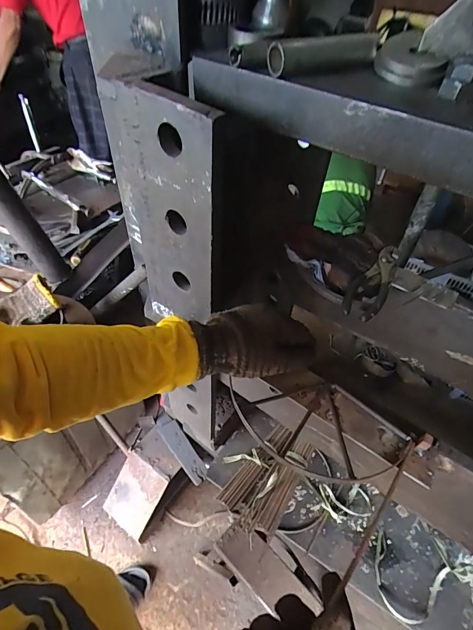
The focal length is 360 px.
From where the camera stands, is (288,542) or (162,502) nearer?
(288,542)

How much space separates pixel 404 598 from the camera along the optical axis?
0.770m

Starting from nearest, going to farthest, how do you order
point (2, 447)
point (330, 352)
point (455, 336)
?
point (455, 336) < point (2, 447) < point (330, 352)

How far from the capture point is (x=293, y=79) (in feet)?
1.101

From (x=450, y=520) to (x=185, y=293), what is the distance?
0.474 m

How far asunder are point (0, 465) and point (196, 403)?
519mm

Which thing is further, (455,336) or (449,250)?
(449,250)

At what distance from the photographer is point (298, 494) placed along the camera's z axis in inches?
35.27

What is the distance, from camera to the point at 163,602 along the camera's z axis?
1.055 metres

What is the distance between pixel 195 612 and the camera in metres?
1.050

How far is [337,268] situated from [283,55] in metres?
0.327

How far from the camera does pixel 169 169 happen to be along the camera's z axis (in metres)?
0.370

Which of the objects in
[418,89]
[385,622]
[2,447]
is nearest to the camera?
[418,89]

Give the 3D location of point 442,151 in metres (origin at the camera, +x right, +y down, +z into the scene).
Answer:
(0.165, -0.131, 0.289)

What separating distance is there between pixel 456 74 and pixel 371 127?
79mm

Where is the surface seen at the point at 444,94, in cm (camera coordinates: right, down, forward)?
(18.3, -19.5, 31.8)

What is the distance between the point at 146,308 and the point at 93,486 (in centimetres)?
95.2

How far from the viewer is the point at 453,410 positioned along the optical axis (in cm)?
150.6

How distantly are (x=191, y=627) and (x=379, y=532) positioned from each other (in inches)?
24.71

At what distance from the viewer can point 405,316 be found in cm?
63.5

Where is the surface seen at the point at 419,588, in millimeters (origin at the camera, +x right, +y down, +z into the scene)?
(397, 593, 783)

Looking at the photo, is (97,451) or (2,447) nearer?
(2,447)

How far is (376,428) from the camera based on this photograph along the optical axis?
0.415m
